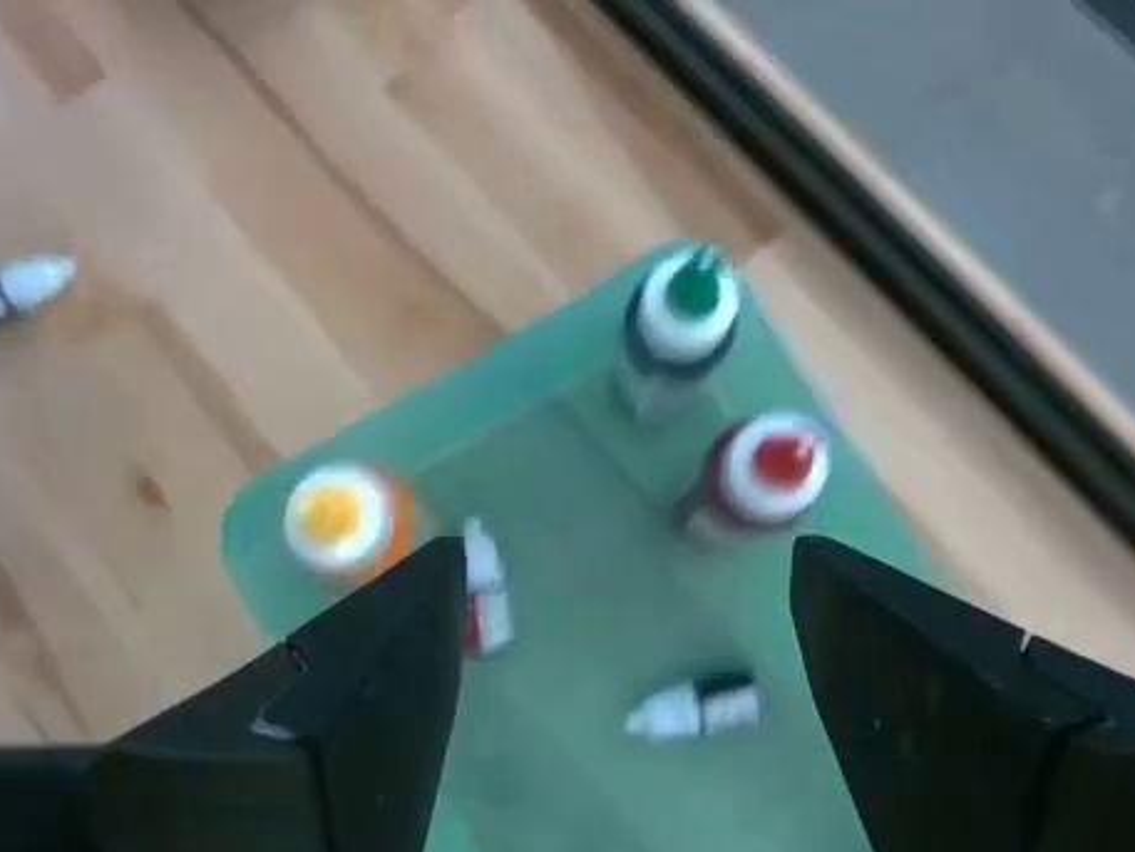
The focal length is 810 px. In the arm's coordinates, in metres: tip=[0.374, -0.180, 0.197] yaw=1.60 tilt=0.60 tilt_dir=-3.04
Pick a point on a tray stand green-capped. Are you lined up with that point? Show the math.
Tray stand green-capped: at (679, 309)
Going straight down, the gripper lands at: (623, 619)
Gap right in the picture ≈ 0.015 m
Gap up in the picture ≈ 0.085 m
Picture right, in the arm's axes = (cos(yaw), sin(yaw)) = (cos(1.60), sin(1.60)) = (-0.029, 1.000)
Picture up, in the arm's axes = (-sin(yaw), cos(yaw)) = (-1.000, -0.029)
Move = gap right · picture right + gap up · picture up = 0.015 · (-0.029, 1.000) + 0.085 · (-1.000, -0.029) = (-0.085, 0.013) m
Goal = tip + move = (0.374, -0.180) + (-0.085, 0.013) = (0.289, -0.167) m
Distance to move = √((-0.085)² + 0.013²) = 0.086 m
Lined up (within 0.02 m)? 0.086 ≥ 0.02, so no
